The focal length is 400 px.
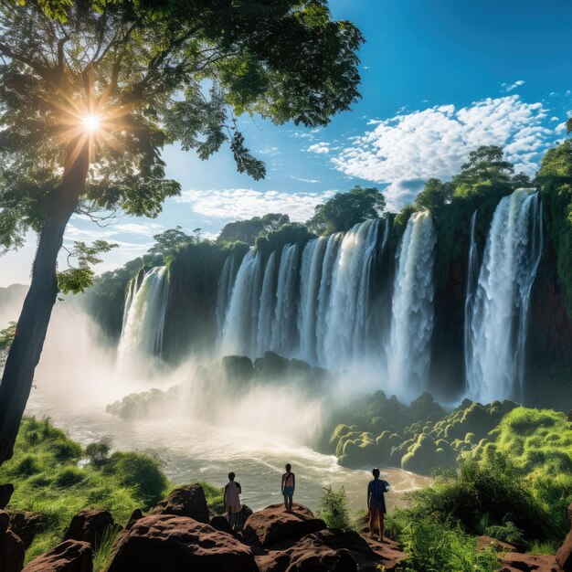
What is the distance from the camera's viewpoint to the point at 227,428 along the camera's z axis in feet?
81.5

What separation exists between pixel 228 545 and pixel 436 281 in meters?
24.9

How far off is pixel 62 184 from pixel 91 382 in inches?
1907

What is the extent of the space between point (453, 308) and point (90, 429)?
24.5m

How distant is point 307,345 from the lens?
34125mm

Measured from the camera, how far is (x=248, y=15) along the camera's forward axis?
8.50 metres

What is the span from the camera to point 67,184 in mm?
9617

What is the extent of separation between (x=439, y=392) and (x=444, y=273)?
7807mm

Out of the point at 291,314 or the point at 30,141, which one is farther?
the point at 291,314

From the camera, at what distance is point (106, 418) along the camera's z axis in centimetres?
2820

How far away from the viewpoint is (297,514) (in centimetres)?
673

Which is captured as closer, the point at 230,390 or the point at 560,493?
the point at 560,493

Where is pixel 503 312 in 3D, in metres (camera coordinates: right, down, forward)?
(12.11, 1.50, 22.30)

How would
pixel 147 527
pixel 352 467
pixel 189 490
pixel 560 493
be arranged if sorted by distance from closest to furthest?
pixel 147 527 → pixel 189 490 → pixel 560 493 → pixel 352 467

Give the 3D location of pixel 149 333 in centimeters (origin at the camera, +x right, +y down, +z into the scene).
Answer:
(-1606, 564, 4719)

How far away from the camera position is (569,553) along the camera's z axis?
198 inches

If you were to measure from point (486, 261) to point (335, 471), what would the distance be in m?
15.1

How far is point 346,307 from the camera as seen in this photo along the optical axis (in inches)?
1209

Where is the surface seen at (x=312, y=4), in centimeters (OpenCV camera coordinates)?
(59, -644, 916)

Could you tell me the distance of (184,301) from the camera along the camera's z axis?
4628 centimetres

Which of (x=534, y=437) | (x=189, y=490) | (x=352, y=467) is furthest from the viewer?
(x=352, y=467)

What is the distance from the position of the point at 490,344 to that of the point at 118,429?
22.6 meters

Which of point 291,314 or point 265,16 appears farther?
point 291,314
